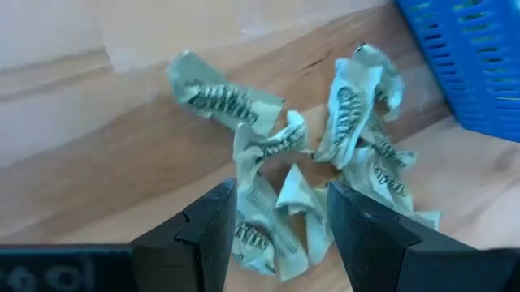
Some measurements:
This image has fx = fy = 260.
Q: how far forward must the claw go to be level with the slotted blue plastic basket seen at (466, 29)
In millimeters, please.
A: 53 millimeters
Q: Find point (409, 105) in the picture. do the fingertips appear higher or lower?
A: Lower
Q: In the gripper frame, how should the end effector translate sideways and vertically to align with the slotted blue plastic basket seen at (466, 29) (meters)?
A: Right by 0.097 meters, up by 0.067 meters
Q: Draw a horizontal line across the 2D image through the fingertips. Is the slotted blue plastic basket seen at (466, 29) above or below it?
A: Above
